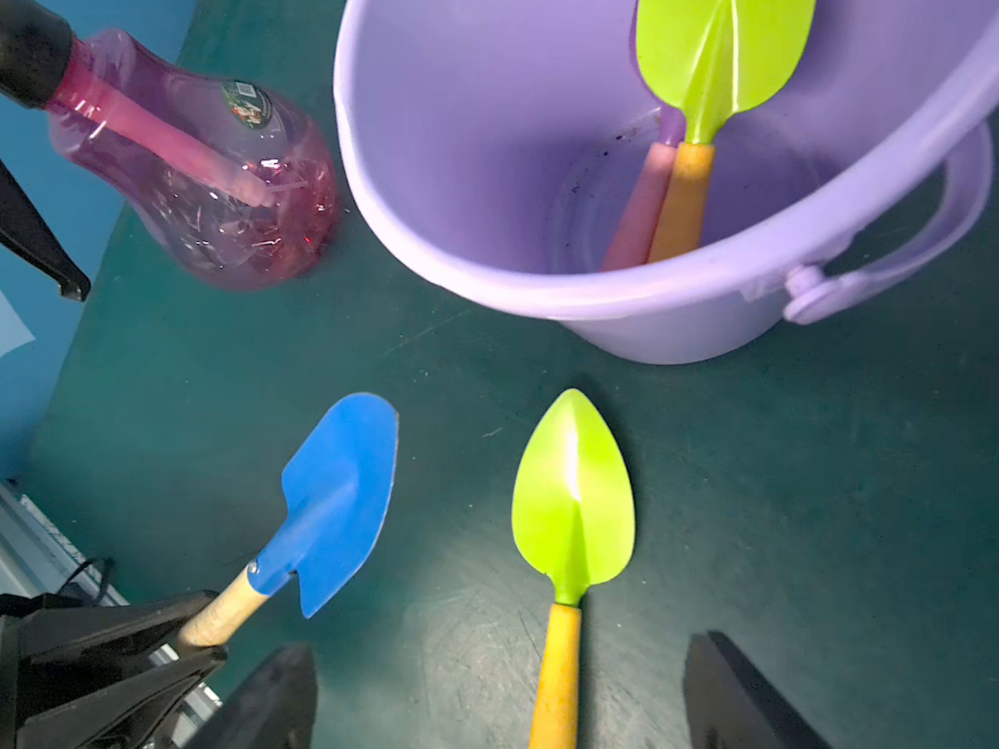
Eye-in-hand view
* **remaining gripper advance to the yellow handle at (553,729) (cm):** 9.8
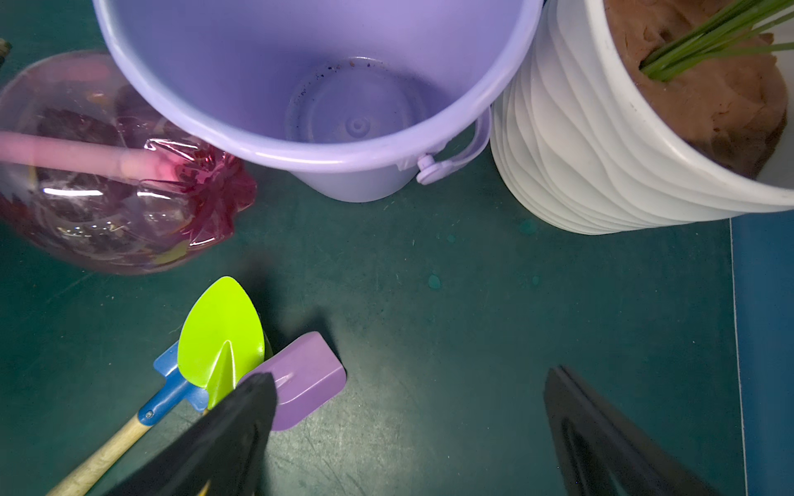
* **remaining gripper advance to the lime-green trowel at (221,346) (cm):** 12.0
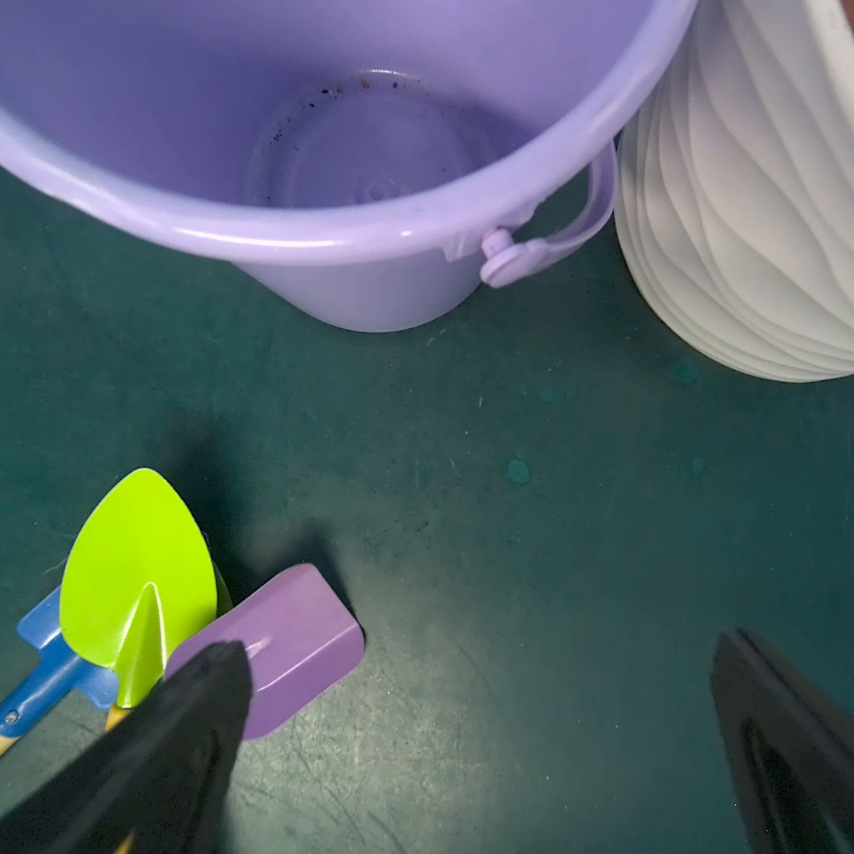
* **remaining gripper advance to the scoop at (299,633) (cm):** 11.1
